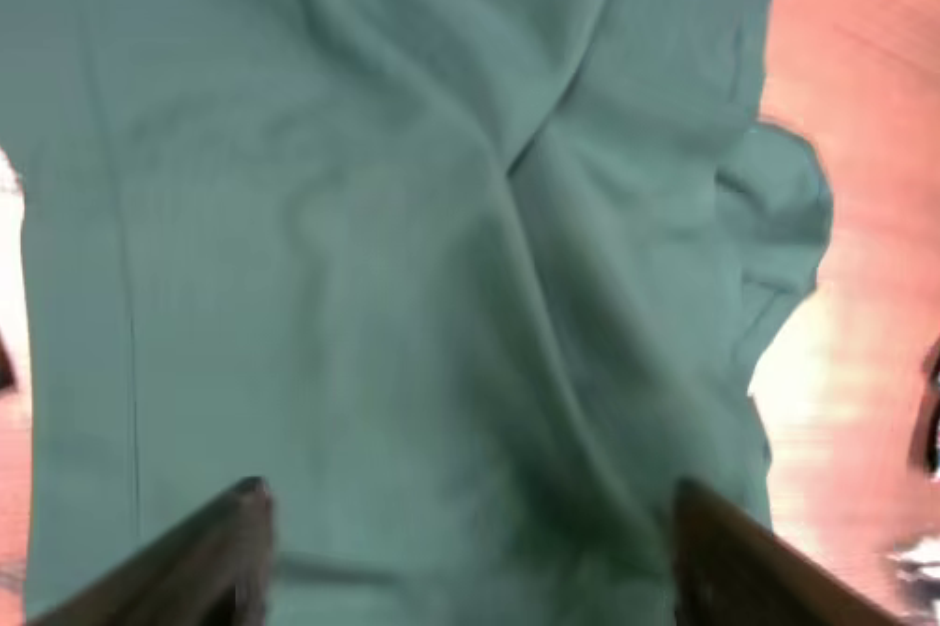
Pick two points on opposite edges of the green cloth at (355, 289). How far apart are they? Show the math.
Actual span ≈ 48.0 cm
Endpoints: (27, 289), (808, 289)
Apparent span = 808 - 27 = 781 px
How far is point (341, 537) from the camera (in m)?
0.329
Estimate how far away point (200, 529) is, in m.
0.074
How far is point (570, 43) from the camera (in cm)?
35.3
